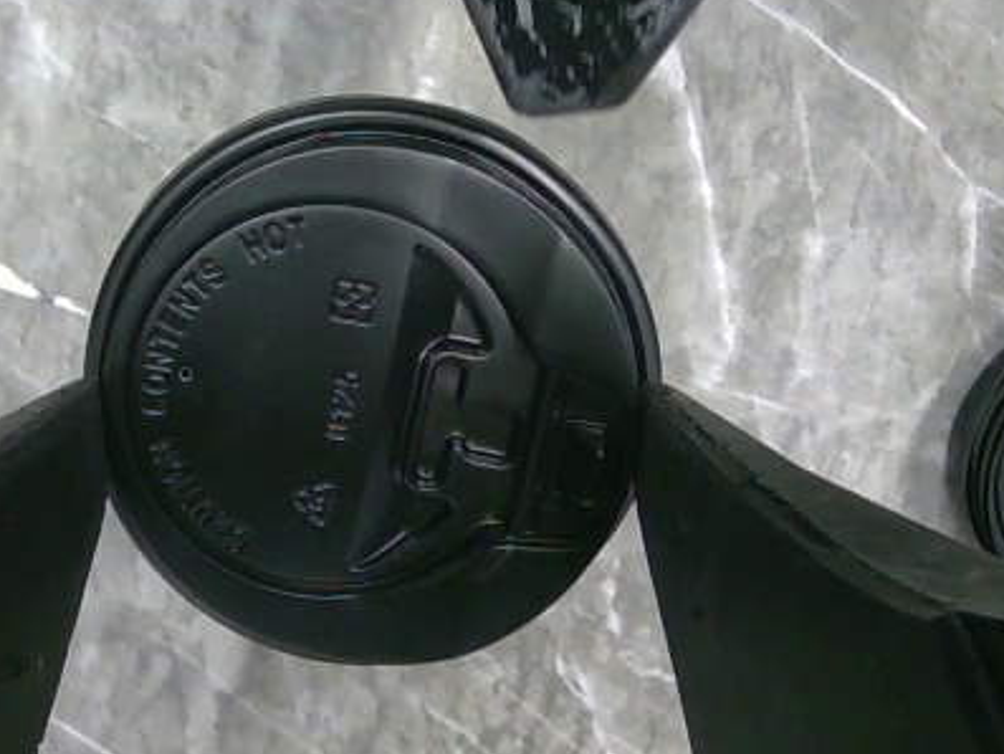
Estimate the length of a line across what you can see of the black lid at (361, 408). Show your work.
Real span ≈ 8.5 cm
Edges: (307, 655), (428, 106)
Span in the image = √((428 − 307)² + (655 − 106)²) = 562 px
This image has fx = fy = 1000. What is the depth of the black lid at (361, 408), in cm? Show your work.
Distance = focal length × real span ÷ span in the image = 1000 × 8.5 ÷ 562 = 15.1 cm
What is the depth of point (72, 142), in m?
0.258
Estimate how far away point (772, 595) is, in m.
0.092
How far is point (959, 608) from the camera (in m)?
0.068
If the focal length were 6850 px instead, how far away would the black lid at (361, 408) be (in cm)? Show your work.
Distance = focal length × real span ÷ span in the image = 6850 × 8.5 ÷ 562 = 103.6 cm
